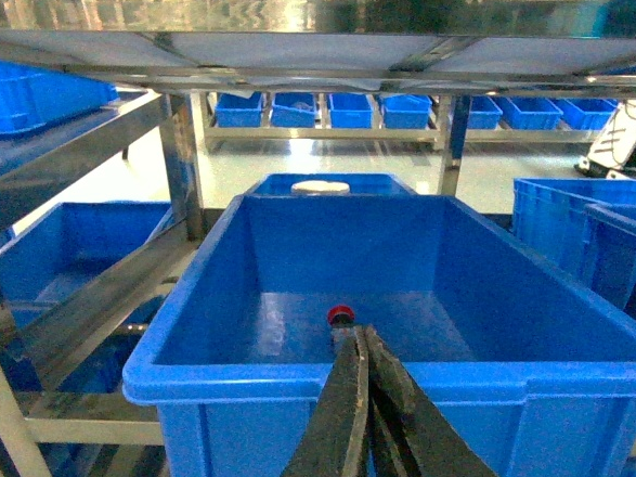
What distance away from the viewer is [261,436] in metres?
0.268

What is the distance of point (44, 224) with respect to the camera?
113.5cm

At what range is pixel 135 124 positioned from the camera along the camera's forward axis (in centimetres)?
86.8

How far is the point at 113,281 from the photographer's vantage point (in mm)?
734

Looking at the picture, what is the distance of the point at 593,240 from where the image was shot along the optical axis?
68.2 centimetres

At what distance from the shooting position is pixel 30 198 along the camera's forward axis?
1.800ft

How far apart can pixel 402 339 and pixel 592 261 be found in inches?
13.44

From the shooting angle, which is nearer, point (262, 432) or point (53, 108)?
point (262, 432)

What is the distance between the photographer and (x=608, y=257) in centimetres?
64.4

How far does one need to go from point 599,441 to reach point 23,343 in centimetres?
54.0

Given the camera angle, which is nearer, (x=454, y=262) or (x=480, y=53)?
(x=480, y=53)

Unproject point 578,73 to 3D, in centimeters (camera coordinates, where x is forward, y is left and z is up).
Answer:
(52.9, -31.2, 19.9)

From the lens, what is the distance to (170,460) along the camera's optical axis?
278mm

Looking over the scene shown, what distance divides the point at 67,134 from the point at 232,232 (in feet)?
1.087

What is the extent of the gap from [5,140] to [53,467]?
466mm

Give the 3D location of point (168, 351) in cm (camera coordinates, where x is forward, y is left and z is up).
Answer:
(29.0, 10.0, -7.6)

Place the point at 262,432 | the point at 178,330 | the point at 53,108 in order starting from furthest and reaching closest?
1. the point at 53,108
2. the point at 178,330
3. the point at 262,432

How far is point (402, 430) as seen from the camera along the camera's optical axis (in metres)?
0.071

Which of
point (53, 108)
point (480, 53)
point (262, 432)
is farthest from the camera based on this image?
point (53, 108)

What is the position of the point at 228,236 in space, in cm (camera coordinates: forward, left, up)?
(54.0, 11.0, 0.2)

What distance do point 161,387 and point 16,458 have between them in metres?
0.396

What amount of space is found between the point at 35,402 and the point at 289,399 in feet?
1.300

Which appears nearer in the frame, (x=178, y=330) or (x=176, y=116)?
(x=178, y=330)
